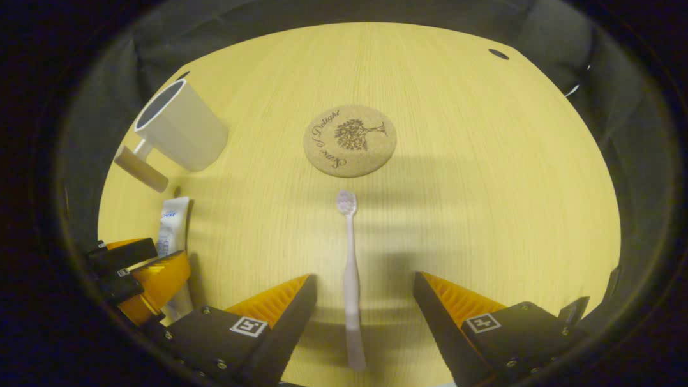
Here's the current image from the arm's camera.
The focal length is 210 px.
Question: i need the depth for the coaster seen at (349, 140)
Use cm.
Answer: Close to 20.9 centimetres.

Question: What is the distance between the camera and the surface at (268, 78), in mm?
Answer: 291 millimetres or so.

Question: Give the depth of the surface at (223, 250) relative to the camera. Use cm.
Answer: Approximately 18.3 centimetres.

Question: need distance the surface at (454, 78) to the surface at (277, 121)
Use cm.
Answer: About 26.4 centimetres, straight-line.

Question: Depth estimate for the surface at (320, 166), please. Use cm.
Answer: 20.0 centimetres, roughly.

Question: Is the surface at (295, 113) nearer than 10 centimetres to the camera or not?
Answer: No.

